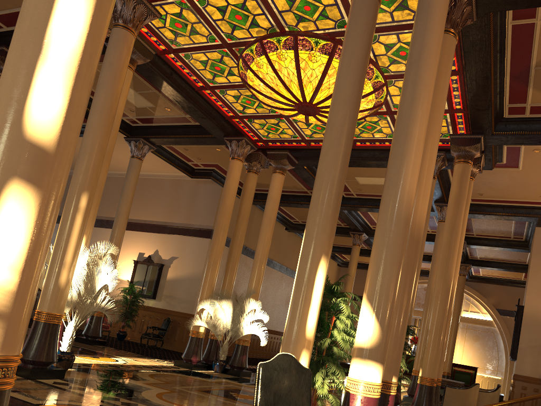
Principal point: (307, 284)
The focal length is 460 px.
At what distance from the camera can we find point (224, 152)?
13.7m

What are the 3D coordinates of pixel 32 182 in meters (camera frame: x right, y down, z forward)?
(-1.17, -0.44, 1.95)

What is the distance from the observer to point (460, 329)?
25086 millimetres

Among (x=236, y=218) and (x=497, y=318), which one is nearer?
(x=236, y=218)

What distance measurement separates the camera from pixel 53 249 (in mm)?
6653

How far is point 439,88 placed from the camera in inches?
227

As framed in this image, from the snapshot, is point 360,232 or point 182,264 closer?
point 182,264

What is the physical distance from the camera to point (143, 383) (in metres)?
7.67

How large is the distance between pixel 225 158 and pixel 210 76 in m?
4.72

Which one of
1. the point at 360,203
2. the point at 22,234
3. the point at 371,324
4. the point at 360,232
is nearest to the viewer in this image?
the point at 22,234

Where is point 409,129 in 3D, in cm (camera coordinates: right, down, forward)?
(107, -166, 489)

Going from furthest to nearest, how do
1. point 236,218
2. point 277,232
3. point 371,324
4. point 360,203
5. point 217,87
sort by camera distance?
point 277,232 > point 360,203 > point 236,218 > point 217,87 > point 371,324

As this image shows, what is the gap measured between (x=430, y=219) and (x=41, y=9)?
15595mm

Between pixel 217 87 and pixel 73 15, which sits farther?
pixel 217 87

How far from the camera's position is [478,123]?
890 centimetres

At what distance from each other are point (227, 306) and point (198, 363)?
155 cm

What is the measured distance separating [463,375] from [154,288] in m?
14.7

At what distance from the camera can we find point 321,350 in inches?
211

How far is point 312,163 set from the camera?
1250 cm

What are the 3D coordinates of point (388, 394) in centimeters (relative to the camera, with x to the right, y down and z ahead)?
(96, 127, 533)

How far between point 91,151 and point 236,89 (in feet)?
13.6

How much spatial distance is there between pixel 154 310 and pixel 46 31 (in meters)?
15.1

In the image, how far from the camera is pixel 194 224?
53.7 feet
